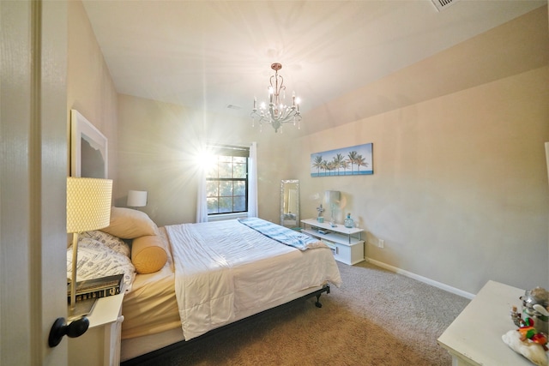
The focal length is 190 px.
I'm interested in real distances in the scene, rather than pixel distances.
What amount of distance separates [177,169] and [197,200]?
2.24 ft

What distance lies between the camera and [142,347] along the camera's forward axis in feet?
4.31

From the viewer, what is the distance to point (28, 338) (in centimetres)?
40

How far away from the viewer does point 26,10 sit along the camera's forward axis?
0.41 metres

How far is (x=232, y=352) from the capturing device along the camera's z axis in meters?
1.54

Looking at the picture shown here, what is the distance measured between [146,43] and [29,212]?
2.25 m

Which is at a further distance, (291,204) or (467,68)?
(291,204)

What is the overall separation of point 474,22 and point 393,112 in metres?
1.29

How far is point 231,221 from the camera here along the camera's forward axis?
3357mm

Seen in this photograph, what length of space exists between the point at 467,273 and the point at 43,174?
3.54 m

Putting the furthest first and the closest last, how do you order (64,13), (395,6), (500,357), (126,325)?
(395,6) → (126,325) → (500,357) → (64,13)

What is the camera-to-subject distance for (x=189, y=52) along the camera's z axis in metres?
2.07

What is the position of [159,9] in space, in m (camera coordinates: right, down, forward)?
(-0.95, -1.43, 1.57)

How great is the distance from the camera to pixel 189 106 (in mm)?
3557

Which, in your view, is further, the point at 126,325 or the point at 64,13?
the point at 126,325

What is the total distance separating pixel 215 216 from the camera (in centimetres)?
398

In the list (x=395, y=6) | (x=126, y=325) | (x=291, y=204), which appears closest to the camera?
(x=126, y=325)

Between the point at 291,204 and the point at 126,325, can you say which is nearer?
the point at 126,325

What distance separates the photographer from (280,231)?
2.56 m

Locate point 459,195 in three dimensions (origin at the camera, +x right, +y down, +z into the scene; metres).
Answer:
(2.26, 0.15, 2.33)

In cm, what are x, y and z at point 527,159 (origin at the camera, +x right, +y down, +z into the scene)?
(253, -23, 191)

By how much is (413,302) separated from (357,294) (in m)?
0.59

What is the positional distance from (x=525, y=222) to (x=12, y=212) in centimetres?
344
